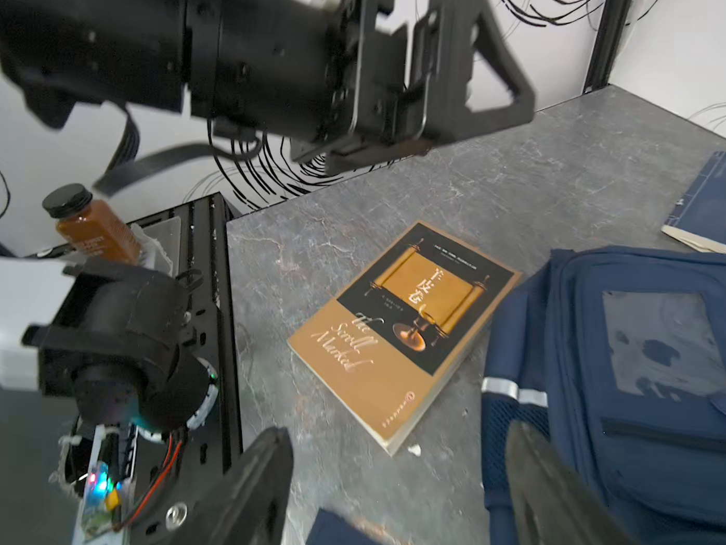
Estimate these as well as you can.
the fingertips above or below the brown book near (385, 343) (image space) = below
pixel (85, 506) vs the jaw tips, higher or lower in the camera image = lower
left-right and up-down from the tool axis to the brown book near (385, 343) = 1 cm to the left, 14 cm down
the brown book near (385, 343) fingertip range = 24 cm
